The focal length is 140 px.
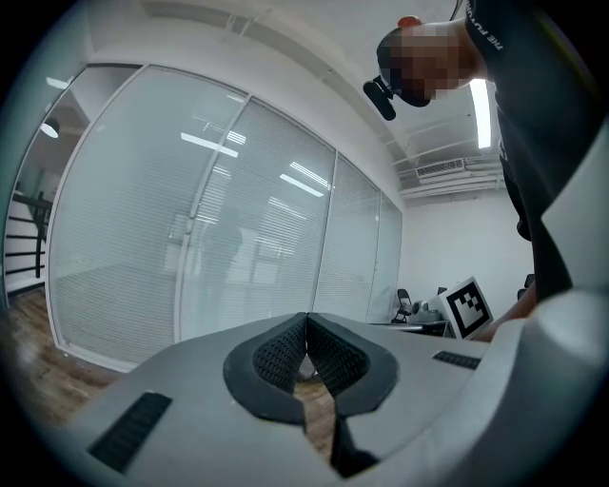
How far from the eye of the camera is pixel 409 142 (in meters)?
2.120

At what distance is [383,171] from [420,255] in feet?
6.211

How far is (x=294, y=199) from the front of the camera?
1.253m

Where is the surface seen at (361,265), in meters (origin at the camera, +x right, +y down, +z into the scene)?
(0.740, 0.304, 1.833)

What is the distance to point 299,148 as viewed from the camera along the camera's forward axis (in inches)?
50.85

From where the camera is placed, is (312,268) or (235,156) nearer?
(235,156)

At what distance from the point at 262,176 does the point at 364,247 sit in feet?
5.104

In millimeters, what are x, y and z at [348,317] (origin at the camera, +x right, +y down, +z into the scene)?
(553, 954, 1685)

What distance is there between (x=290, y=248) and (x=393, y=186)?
275.1 centimetres

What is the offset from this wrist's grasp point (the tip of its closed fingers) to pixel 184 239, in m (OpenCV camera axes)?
(-0.769, -0.078, 0.634)

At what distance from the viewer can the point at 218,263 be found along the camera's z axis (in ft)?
2.892

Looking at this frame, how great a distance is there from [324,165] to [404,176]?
269.0cm

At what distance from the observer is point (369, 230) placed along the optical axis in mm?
1989

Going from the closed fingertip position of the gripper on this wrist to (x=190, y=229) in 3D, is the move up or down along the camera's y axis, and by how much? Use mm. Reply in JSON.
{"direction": "up", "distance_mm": 139}

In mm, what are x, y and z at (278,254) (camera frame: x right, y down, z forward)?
(-222, 92, 1152)

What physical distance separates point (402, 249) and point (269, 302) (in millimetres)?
3049

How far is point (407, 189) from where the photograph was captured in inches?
108.78

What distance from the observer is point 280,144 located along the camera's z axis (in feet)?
3.823

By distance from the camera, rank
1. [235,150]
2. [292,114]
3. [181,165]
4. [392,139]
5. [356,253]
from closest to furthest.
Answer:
[181,165], [235,150], [292,114], [356,253], [392,139]

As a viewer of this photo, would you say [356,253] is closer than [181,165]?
No

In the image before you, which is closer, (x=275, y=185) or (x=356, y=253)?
(x=275, y=185)

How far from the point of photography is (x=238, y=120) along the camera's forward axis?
3.041ft

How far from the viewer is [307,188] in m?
1.342

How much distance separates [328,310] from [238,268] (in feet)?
3.449

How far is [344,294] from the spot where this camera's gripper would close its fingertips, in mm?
1686

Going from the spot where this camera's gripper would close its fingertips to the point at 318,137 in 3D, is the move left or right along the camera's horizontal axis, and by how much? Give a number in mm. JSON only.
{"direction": "right", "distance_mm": 139}

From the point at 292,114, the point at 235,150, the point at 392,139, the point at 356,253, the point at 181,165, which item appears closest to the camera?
the point at 181,165
